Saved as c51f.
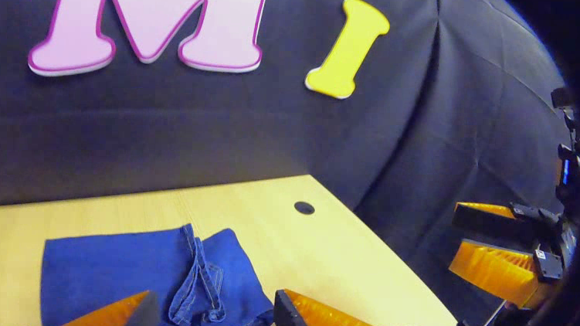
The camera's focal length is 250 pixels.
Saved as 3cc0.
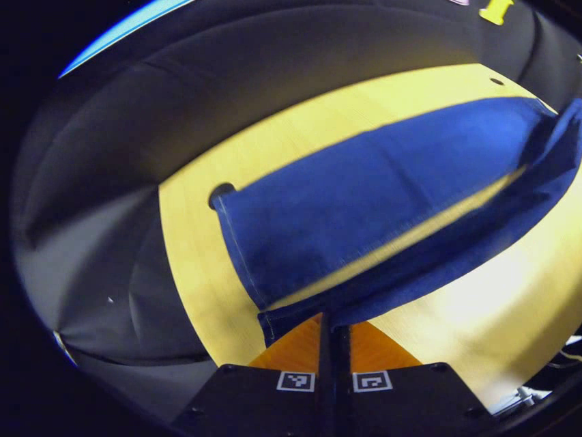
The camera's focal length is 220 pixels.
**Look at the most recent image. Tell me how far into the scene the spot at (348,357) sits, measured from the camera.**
0.080 meters

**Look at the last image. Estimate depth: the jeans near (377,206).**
0.211 meters

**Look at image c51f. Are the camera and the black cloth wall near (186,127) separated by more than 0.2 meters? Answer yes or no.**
yes

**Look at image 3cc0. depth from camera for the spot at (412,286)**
0.162 meters

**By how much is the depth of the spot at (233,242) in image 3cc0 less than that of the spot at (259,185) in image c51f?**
0.355 meters

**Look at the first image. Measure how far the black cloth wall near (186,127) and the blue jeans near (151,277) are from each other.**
0.280 meters

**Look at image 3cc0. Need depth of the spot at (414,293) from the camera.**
0.161 meters

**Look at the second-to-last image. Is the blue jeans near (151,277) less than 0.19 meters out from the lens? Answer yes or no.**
no

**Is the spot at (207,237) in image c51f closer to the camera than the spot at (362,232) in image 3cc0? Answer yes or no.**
no

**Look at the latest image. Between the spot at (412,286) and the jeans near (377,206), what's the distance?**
0.098 meters

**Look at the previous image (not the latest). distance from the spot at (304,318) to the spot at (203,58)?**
0.343 meters

